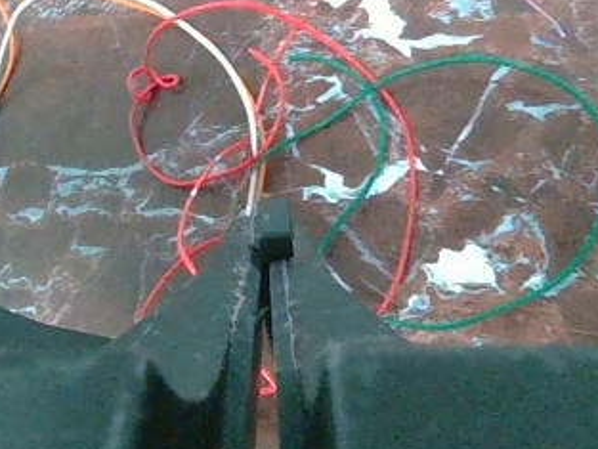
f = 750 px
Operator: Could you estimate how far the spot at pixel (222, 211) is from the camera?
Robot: 10.5 inches
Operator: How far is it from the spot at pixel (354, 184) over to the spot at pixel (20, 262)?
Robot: 5.5 inches
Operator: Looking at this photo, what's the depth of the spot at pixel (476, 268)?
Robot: 9.1 inches
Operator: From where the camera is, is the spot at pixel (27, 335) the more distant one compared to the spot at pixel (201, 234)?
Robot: no
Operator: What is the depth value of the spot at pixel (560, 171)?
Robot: 9.0 inches
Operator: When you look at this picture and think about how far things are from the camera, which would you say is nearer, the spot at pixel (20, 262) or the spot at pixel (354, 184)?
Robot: the spot at pixel (354, 184)
